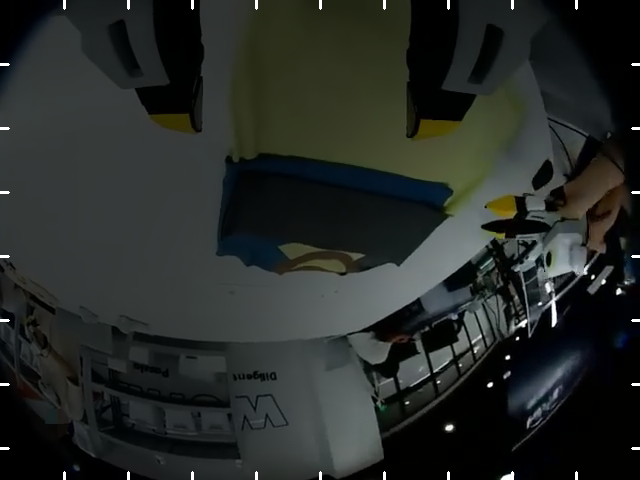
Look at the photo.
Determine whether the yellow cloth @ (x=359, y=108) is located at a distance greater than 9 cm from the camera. Yep.
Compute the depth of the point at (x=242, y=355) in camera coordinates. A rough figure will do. 208 cm.
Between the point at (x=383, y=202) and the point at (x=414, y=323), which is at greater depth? The point at (x=414, y=323).
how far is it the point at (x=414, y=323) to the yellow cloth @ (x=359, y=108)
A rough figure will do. 226 cm.
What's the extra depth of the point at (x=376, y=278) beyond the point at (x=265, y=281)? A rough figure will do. 9 cm.
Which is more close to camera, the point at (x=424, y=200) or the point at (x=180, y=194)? The point at (x=180, y=194).
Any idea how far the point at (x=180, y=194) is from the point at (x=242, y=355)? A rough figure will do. 251 cm.
